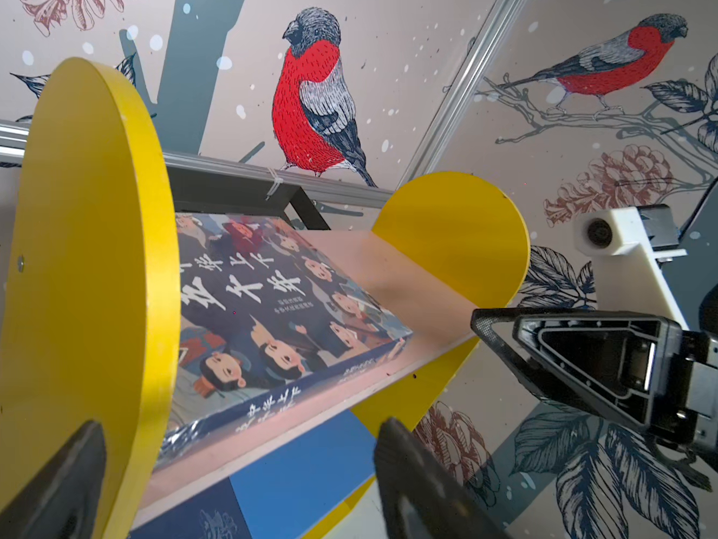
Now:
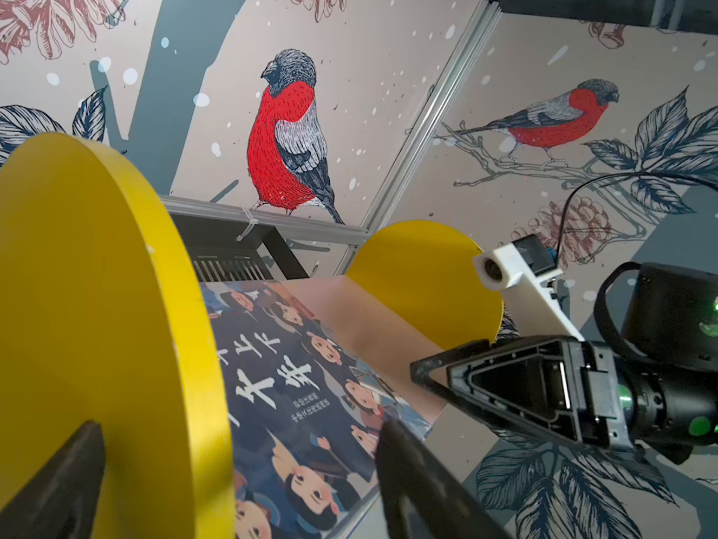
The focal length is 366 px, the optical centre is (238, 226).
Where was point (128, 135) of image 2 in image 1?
[156, 99]
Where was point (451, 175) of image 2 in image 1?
[493, 132]
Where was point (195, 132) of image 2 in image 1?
[219, 95]
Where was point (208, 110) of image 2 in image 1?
[231, 73]
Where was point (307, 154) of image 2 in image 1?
[335, 115]
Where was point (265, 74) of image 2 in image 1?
[287, 34]
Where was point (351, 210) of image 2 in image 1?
[384, 174]
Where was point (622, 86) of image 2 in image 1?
[691, 19]
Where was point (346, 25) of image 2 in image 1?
out of view
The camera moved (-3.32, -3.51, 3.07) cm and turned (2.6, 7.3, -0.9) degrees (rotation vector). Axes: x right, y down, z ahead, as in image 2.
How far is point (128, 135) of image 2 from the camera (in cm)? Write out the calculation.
Same point in image 1: (156, 99)
Lens distortion: small, but non-square pixels can throw off triangulation
Depth by eye ≈ 44.7 cm
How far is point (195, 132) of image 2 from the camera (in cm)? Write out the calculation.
Same point in image 1: (219, 95)
Lens distortion: small, but non-square pixels can throw off triangulation
Depth by eye ≈ 50.5 cm
